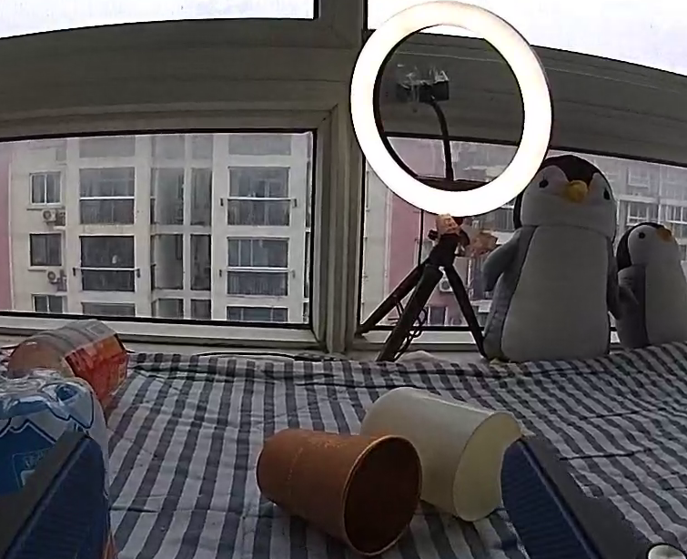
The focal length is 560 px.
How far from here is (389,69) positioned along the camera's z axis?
0.67 m

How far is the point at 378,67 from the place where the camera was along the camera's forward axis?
0.65m

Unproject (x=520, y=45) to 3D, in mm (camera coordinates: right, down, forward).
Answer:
(190, -245, 535)

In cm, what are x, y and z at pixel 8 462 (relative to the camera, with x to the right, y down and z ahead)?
(-11.8, 6.5, 16.6)

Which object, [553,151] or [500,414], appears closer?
[500,414]

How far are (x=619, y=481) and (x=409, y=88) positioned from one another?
514 mm

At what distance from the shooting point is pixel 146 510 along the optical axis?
0.32 m

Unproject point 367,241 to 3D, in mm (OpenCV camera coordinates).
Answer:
(33, -53, 787)

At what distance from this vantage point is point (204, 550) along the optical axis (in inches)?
11.24

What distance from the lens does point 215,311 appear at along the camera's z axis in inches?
32.06

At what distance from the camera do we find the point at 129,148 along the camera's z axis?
76.5 cm

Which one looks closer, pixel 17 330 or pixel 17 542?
pixel 17 542

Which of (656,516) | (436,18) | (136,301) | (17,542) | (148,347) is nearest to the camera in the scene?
(17,542)

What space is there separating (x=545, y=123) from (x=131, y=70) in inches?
21.16

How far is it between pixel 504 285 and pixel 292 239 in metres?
0.31

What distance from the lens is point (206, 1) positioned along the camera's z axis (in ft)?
2.34

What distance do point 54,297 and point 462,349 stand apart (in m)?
0.63

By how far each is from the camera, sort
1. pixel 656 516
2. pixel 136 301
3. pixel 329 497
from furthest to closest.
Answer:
pixel 136 301, pixel 656 516, pixel 329 497

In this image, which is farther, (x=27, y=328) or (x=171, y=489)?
(x=27, y=328)

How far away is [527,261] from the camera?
0.72 m

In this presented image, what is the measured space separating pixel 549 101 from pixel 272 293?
0.47 metres

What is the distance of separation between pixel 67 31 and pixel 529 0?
69.7 cm

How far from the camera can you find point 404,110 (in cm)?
69.4
